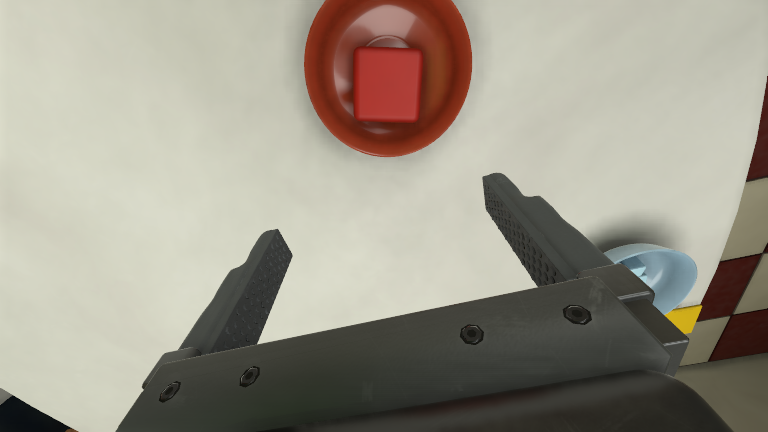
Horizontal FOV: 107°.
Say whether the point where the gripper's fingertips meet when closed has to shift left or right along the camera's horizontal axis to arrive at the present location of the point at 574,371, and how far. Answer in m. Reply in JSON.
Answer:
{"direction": "right", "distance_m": 0.034}

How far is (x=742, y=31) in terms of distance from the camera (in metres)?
0.270

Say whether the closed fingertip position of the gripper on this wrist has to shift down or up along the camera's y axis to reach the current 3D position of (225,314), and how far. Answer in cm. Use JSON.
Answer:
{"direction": "down", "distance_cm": 3.5}

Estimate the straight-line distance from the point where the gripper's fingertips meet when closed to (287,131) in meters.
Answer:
0.208

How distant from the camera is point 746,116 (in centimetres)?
31.1

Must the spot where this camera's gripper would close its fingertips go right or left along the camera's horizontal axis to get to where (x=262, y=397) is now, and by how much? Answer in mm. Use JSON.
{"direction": "left", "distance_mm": 24}

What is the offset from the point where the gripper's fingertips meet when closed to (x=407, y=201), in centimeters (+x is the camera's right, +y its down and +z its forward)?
(3.1, -2.0, 20.2)

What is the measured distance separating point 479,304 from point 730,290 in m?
2.251

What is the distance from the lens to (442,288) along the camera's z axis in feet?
1.420

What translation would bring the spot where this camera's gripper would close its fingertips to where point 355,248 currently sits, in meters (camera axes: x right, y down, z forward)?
(-0.037, 0.043, 0.237)

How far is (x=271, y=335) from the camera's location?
1.579 ft

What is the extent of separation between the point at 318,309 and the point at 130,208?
0.281 m

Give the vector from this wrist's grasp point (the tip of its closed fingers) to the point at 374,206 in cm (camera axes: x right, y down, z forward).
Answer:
(-1.0, -1.3, 20.4)

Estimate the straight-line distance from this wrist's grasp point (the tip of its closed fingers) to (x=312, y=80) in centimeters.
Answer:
16.5

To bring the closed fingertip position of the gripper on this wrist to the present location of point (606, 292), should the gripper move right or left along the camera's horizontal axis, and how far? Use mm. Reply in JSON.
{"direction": "right", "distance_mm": 47}

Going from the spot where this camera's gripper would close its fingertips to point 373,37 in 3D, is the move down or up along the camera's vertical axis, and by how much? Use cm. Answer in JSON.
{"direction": "up", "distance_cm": 16.4}

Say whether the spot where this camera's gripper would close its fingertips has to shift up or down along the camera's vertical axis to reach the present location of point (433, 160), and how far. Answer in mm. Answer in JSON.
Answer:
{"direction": "up", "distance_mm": 66}

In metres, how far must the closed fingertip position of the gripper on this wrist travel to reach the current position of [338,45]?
0.191

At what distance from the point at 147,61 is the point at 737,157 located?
25.57 inches

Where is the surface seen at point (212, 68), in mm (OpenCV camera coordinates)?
(-167, -144, 278)
